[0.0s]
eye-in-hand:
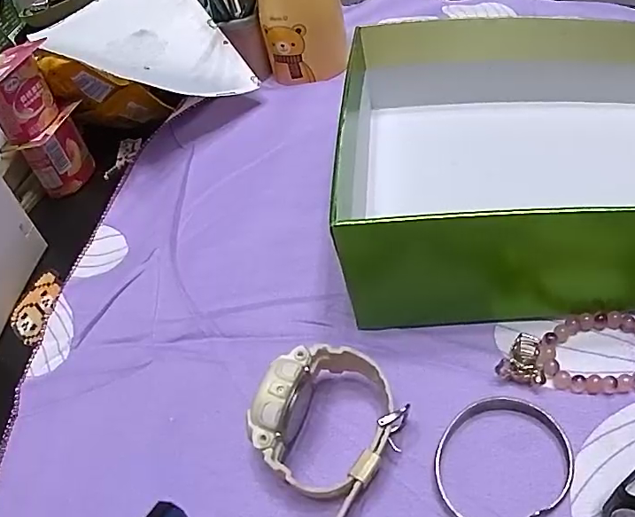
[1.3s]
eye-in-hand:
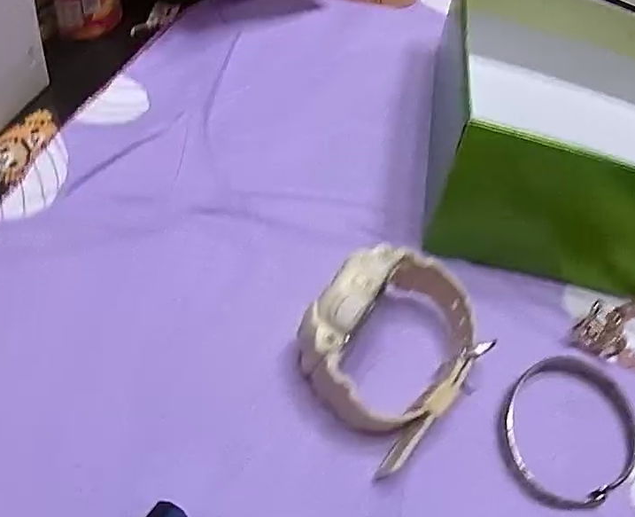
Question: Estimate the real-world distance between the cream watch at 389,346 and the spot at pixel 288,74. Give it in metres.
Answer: roughly 0.195 m

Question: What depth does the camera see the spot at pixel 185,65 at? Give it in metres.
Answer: Depth: 0.325 m.

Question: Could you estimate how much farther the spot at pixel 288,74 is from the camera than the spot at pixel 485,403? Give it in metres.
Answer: 0.132 m farther.

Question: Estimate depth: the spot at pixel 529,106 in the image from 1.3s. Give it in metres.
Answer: Looks like 0.326 m.

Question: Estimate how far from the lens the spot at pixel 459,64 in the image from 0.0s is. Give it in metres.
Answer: About 0.363 m from the camera.

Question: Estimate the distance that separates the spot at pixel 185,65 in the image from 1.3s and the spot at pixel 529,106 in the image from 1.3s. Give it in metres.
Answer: Estimated: 0.219 m.

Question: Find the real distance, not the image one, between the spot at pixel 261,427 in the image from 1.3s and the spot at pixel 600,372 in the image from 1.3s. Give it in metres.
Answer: About 0.137 m, straight-line.

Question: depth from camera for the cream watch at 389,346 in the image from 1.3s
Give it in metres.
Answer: It's about 0.205 m away.

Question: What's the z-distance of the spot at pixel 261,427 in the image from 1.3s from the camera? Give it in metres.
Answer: Roughly 0.180 m from the viewpoint.

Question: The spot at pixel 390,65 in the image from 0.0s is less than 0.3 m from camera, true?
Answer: No.

